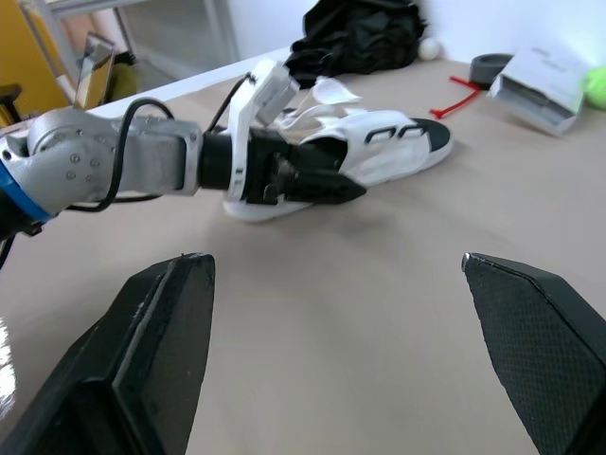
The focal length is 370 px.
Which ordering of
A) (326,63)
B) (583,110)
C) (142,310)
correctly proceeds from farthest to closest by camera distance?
1. (326,63)
2. (583,110)
3. (142,310)

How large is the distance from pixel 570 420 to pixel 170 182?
0.295 metres

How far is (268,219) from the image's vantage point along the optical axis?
0.354 m

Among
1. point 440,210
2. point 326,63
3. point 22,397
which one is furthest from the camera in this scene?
point 326,63

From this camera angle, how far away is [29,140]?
0.255 metres

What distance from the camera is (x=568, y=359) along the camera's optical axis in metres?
0.063

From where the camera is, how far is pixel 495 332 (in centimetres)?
8.6

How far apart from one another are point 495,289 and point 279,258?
0.233m

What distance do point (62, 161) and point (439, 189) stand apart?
0.316 meters

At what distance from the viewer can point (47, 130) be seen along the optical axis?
25.0 cm

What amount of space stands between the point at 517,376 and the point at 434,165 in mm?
345

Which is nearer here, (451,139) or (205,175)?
(205,175)

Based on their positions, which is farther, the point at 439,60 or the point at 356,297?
the point at 439,60

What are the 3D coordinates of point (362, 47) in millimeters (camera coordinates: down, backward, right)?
(-325, -655, 98)

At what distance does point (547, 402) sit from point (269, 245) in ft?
0.880

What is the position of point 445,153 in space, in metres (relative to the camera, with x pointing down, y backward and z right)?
(-0.085, -0.404, 0.152)

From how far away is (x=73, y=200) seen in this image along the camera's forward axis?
27.1 cm

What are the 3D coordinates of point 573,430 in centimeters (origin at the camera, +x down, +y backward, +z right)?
(3.3, -6.2, 4.5)

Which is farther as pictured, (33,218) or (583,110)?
(583,110)

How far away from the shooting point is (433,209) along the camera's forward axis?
337 mm

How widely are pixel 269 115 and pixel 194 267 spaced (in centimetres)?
24.7

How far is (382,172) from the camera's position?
38.3 centimetres

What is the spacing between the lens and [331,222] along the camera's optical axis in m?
0.339
